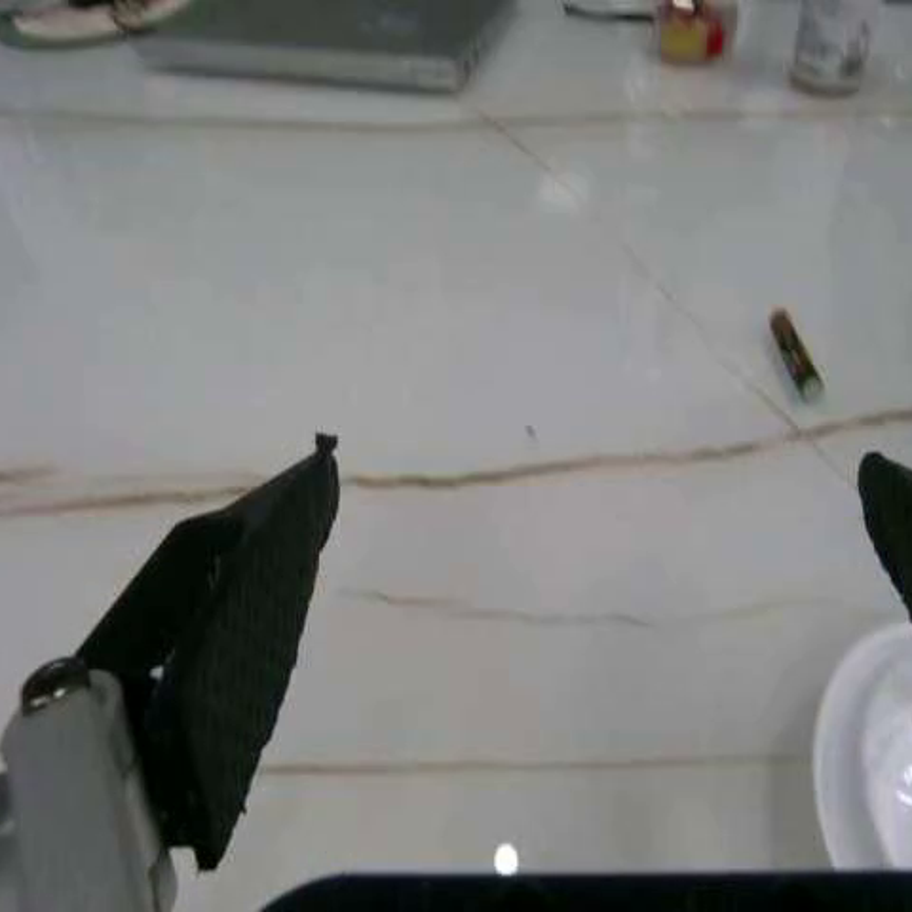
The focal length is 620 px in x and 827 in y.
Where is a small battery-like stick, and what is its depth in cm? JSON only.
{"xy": [795, 356], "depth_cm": 30.0}
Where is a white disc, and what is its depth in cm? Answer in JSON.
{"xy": [901, 768], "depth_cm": 19.5}
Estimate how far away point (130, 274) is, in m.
0.384
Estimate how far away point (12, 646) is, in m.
0.233
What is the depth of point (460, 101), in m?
0.526
